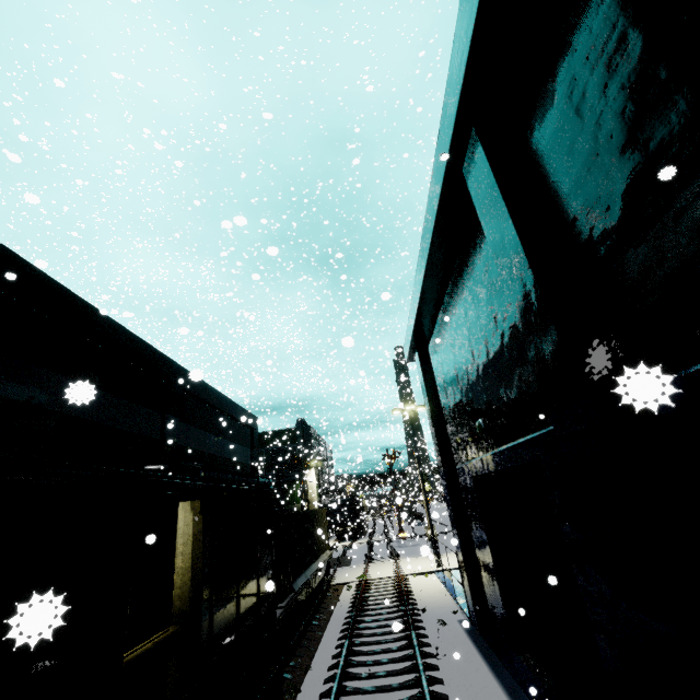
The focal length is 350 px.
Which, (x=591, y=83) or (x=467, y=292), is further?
(x=467, y=292)

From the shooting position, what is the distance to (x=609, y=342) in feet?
14.1

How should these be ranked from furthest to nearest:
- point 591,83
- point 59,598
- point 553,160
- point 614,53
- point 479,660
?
point 479,660 → point 553,160 → point 591,83 → point 614,53 → point 59,598

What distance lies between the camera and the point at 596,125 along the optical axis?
4000 mm

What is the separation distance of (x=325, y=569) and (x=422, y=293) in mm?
17193

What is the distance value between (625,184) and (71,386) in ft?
17.5

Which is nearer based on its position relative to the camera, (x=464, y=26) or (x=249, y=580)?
(x=464, y=26)

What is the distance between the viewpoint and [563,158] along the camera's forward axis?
4641mm

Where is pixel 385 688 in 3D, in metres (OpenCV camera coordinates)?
(0.85, 8.11, 8.38)

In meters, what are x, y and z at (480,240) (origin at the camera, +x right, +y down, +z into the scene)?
(2.91, -2.45, 7.80)

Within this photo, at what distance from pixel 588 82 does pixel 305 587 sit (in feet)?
57.5

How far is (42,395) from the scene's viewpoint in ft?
30.4

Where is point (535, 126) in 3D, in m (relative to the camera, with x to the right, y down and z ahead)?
(2.74, -3.30, 5.17)

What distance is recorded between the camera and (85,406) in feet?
35.0

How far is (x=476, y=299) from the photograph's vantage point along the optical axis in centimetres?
860

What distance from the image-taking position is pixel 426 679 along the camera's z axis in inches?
328

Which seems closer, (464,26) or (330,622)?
(464,26)

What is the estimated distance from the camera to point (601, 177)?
4047 millimetres

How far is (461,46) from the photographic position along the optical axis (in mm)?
5305

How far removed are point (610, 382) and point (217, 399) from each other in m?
18.8

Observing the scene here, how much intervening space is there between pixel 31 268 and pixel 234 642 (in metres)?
10.3

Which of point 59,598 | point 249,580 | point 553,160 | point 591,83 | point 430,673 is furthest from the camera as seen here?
point 430,673

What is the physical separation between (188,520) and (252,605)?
148 inches
